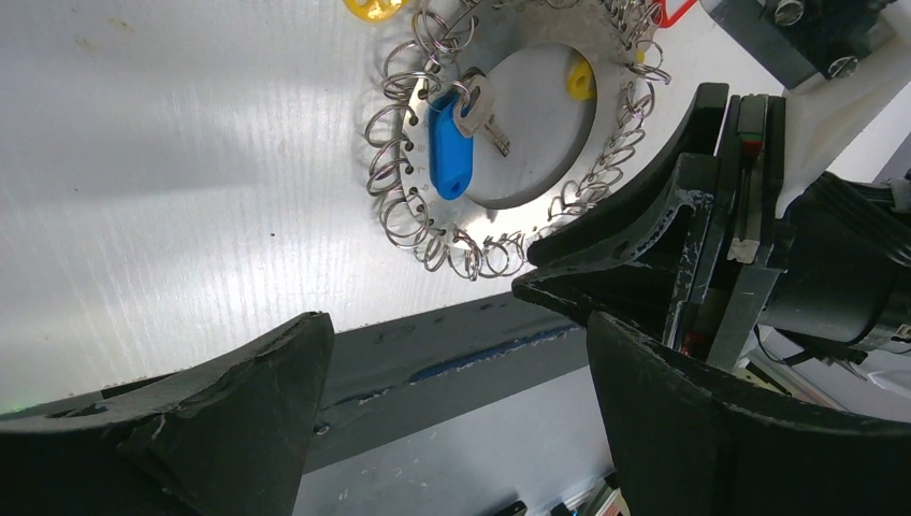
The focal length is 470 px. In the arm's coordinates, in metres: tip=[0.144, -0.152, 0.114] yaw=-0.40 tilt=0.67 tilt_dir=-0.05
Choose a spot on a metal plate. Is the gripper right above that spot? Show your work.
Metal plate: at (520, 26)
Going straight down, the gripper lands at: (336, 200)
Offset right in the picture: about 0.092 m
Offset up in the picture: about 0.063 m
Picture right, in the arm's axes = (cos(yaw), sin(yaw)) = (cos(-0.40), sin(-0.40)) = (0.921, -0.389)
Picture up, in the arm's axes = (-sin(yaw), cos(yaw)) = (0.389, 0.921)
Move = offset right * picture right + offset up * picture up = 0.092 * (0.921, -0.389) + 0.063 * (0.389, 0.921) = (0.109, 0.022) m
New position = tip + move = (0.144, -0.152) + (0.109, 0.022) = (0.253, -0.130) m
Distance to move = sqrt(0.109^2 + 0.022^2) = 0.111 m
Lined up (within 0.02 m)? 0.111 >= 0.02, so no
